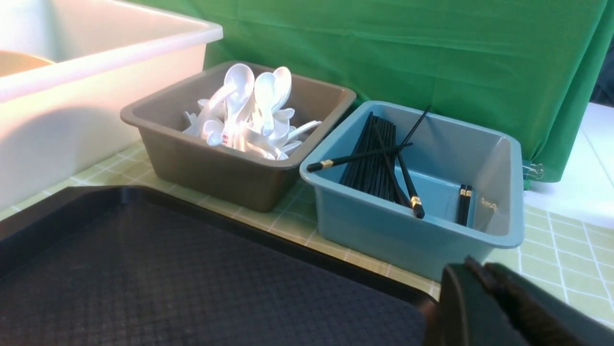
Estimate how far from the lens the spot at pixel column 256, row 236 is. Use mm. 477 mm
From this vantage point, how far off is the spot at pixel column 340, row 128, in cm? 56.1 cm
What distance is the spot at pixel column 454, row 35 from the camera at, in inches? 23.9 in
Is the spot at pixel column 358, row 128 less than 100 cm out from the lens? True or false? True
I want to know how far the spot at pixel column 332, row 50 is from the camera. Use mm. 696 mm
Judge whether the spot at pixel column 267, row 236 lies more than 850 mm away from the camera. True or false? False
